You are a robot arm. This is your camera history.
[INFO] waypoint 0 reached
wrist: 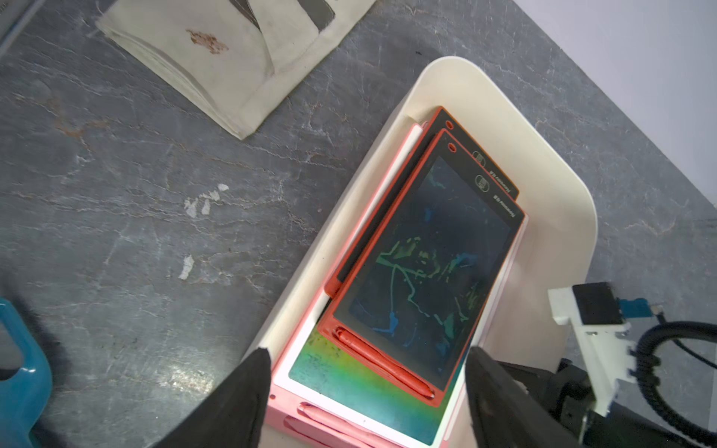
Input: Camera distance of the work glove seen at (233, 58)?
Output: Roughly 8.7 inches
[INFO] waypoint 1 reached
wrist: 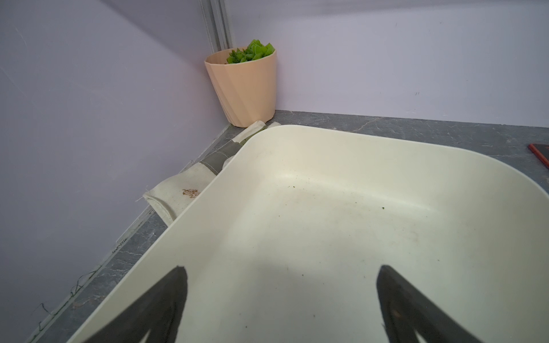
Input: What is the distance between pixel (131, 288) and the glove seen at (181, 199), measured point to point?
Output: Roughly 5.7 inches
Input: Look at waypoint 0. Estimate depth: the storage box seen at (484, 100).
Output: Roughly 9.2 inches
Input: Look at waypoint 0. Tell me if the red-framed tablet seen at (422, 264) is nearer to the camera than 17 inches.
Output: Yes
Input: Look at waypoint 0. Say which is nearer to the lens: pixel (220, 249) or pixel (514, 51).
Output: Pixel (220, 249)
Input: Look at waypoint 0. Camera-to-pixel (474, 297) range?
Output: Roughly 9.5 inches
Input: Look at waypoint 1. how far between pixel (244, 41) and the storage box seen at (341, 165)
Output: Roughly 13.4 inches
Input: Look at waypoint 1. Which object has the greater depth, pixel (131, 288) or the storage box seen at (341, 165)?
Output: The storage box seen at (341, 165)
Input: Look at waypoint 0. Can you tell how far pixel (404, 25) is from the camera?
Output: Roughly 11.8 inches
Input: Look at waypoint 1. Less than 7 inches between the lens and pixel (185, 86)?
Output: No
